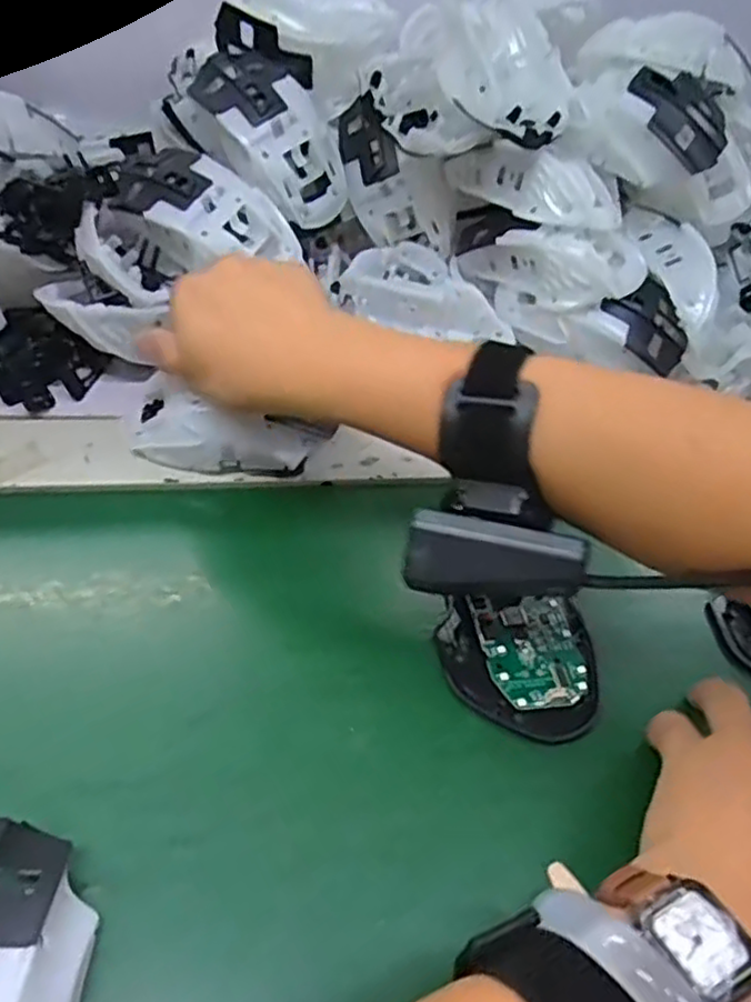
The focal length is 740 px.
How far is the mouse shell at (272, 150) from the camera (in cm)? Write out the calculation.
Edge pixels: (207, 58), (344, 210)
True span ≈ 12.2 cm
Apparent span = √((344 - 207)² + (210 - 58)²) = 205 px
Depth = focal length × true span / apparent span = 740 × 12.2 / 205 = 44.0 cm
